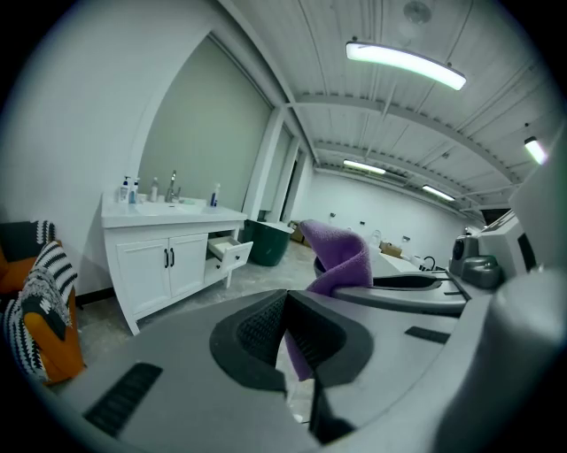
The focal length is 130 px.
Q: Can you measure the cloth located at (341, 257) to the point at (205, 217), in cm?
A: 86.0 cm
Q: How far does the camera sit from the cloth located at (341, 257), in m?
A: 0.122 m
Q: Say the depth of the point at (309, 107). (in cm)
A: 201.4 cm
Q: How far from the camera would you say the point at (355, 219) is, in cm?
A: 434.4 cm
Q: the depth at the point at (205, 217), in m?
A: 0.768 m
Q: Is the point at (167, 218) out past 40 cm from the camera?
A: yes
